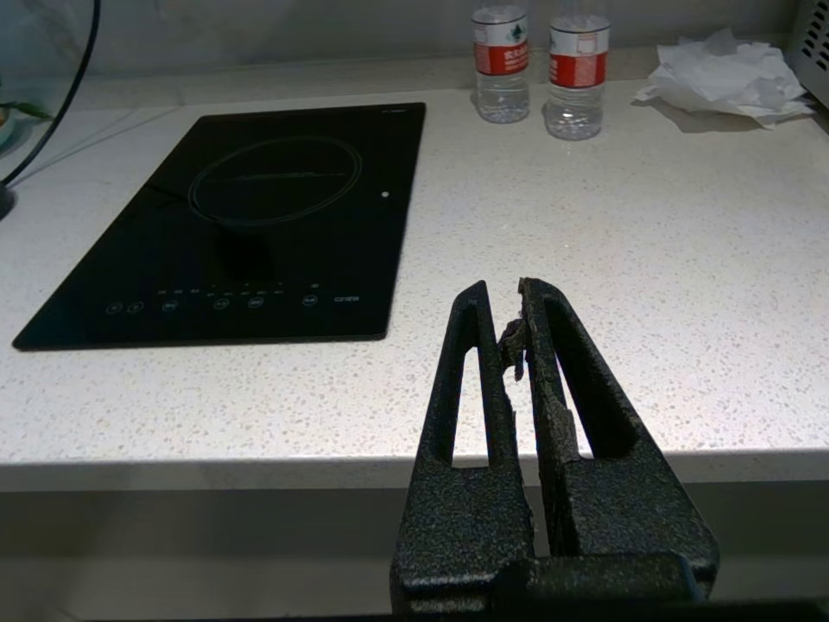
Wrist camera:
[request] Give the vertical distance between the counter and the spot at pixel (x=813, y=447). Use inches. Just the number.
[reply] 0.0
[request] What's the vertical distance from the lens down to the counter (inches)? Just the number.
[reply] 12.4
